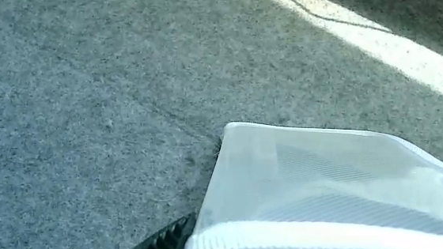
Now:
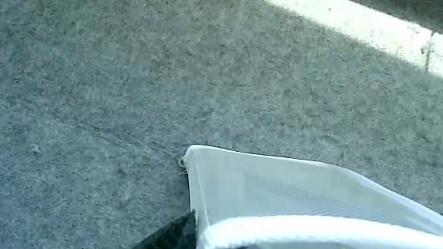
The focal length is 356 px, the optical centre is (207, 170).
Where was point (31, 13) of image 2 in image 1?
[131, 9]
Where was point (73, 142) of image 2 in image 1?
[146, 124]
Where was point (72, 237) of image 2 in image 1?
[126, 216]
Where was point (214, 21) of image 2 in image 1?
[298, 43]
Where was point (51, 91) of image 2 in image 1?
[135, 75]
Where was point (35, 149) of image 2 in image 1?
[109, 123]
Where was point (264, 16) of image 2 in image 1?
[346, 46]
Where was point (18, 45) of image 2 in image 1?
[114, 32]
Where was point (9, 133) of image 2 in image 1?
[86, 104]
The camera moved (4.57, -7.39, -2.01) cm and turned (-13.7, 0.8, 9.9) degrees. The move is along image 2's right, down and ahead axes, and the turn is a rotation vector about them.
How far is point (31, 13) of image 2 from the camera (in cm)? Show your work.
In image 1: (131, 9)
Lens distortion: small
Corrected for the turn = (131, 9) rotated by (13.7, -0.8, -9.9) degrees = (75, -89)
Parallax in y = -89 − 13 = -102 px
Pixels from centre = -89 − 170 = -259 px
Depth = (focal length × move down − pixels from centre × move ahead) / parallax = (356 × (-7.39) − (-259) × (-2.01)) / (-102) = (-2630.84 − 520.59) / (-102) = -3151.43 / (-102) = 30.9 cm
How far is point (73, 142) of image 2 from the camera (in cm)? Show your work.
In image 1: (146, 124)
Lens distortion: small
Corrected for the turn = (146, 124) rotated by (13.7, -0.8, -9.9) degrees = (122, 46)
Parallax in y = 46 − 142 = -96 px
Pixels from centre = 46 − 170 = -124 px
Depth = (focal length × move down − pixels from centre × move ahead) / parallax = (356 × (-7.39) − (-124) × (-2.01)) / (-96) = (-2630.84 − 249.24) / (-96) = -2880.08 / (-96) = 30.0 cm
